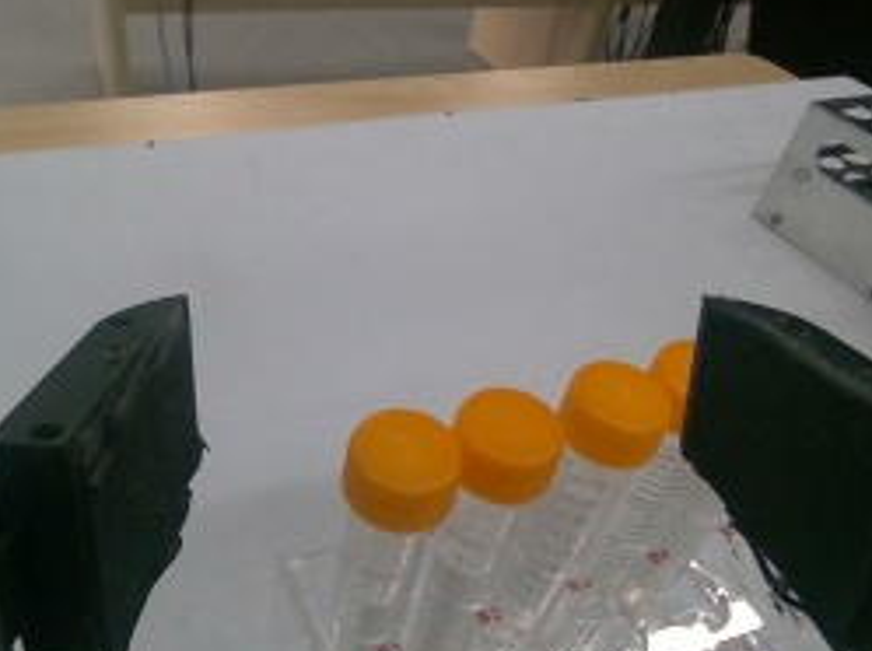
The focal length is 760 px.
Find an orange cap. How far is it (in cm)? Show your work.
Position in the image: (404, 463)
Opposite edges: (386, 530), (416, 411)
Span in the image = sqrt((416 - 386)^2 + (530 - 411)^2) = 123 px
Real span ≈ 2.2 cm
Distance = focal length * real span / span in the image = 760 * 2.2 / 123 = 13.6 cm
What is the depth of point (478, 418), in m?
0.140
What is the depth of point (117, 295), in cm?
33.6
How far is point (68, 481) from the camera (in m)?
0.067
